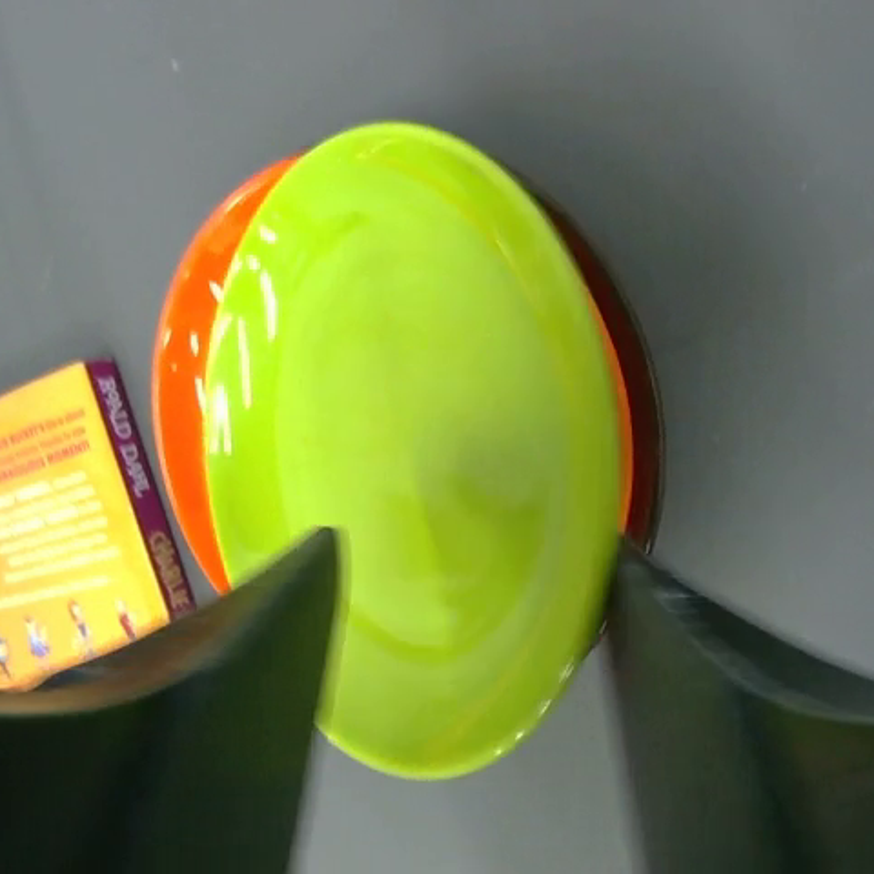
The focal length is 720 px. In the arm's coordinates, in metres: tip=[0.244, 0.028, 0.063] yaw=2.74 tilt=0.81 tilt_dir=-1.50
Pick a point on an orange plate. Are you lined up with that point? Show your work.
Orange plate: pixel (197, 286)
Going straight down, the gripper lands at: (477, 534)
Error right in the picture ≈ -0.095 m
Error up in the picture ≈ 0.054 m
Picture right, in the arm's axes = (cos(yaw), sin(yaw)) = (cos(2.74), sin(2.74)) = (-0.920, 0.391)
Picture up, in the arm's axes = (-sin(yaw), cos(yaw)) = (-0.391, -0.920)
Move = error right × picture right + error up × picture up = -0.095 × (-0.920, 0.391) + 0.054 × (-0.391, -0.920) = (0.066, -0.087) m
Target = tip + move = (0.244, 0.028) + (0.066, -0.087) = (0.310, -0.059) m
Distance to move = √(0.066² + (-0.087)²) = 0.109 m
Lined up (within 0.02 m)? 0.109 ≥ 0.02, so no
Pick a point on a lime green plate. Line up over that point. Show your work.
Lime green plate: pixel (410, 396)
Going straight down, the gripper lands at: (477, 534)
Error right in the picture ≈ -0.019 m
Error up in the picture ≈ 0.029 m
Picture right, in the arm's axes = (cos(yaw), sin(yaw)) = (cos(2.74), sin(2.74)) = (-0.920, 0.391)
Picture up, in the arm's axes = (-sin(yaw), cos(yaw)) = (-0.391, -0.920)
Move = error right × picture right + error up × picture up = -0.019 × (-0.920, 0.391) + 0.029 × (-0.391, -0.920) = (0.006, -0.034) m
Target = tip + move = (0.244, 0.028) + (0.006, -0.034) = (0.250, -0.006) m
Distance to move = √(0.006² + (-0.034)²) = 0.035 m
Already lined up (within 0.02 m)? 0.035 ≥ 0.02, so no
